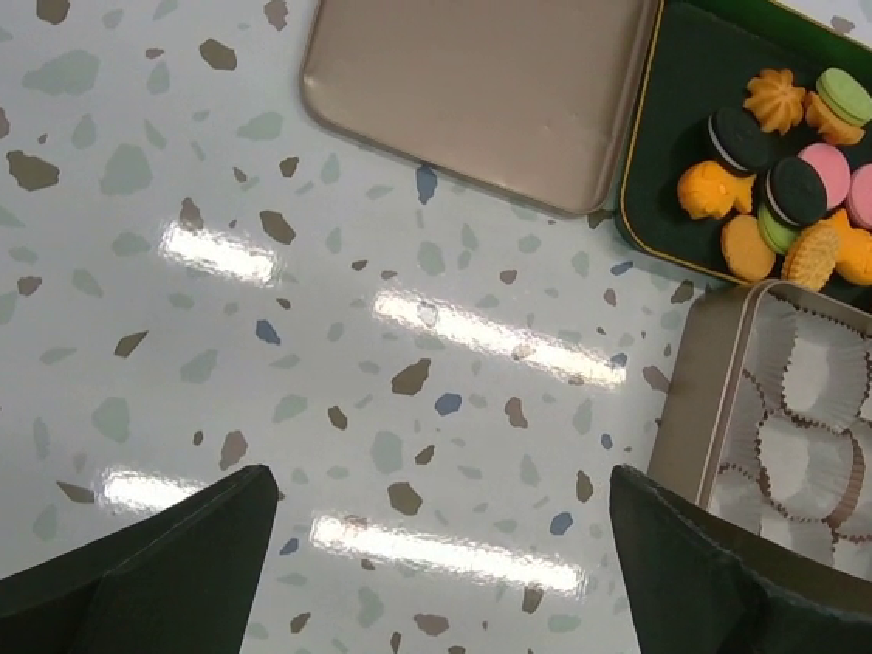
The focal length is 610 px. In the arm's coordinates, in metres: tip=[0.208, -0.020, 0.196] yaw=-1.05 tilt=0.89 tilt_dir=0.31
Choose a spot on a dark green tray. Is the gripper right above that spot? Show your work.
Dark green tray: pixel (713, 45)
Going straight down, the gripper lands at: (364, 427)
Offset right in the image ≈ 0.221 m
Offset up in the image ≈ 0.245 m
Image right, in the arm's axes = (cos(yaw), sin(yaw)) = (cos(-1.05), sin(-1.05)) = (0.498, -0.867)
Image up, in the arm's axes = (-sin(yaw), cos(yaw)) = (0.867, 0.498)
Move = offset right × image right + offset up × image up = 0.221 × (0.498, -0.867) + 0.245 × (0.867, 0.498) = (0.322, -0.070) m
Target = tip + move = (0.208, -0.020) + (0.322, -0.070) = (0.530, -0.090) m
Distance to move = √(0.322² + (-0.070)²) = 0.330 m
Lined up (within 0.02 m)? 0.330 ≥ 0.02, so no
